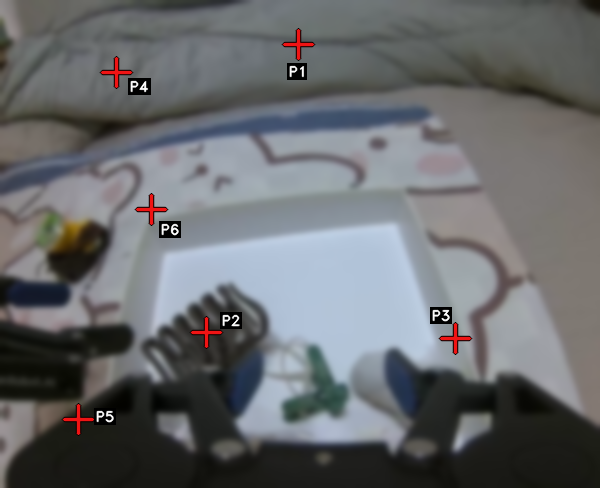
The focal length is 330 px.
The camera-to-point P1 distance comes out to 0.551m.
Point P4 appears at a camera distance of 0.538m.
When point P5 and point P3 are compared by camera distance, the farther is point P3.
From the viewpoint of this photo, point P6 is 0.400m away.
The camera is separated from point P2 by 0.225m.
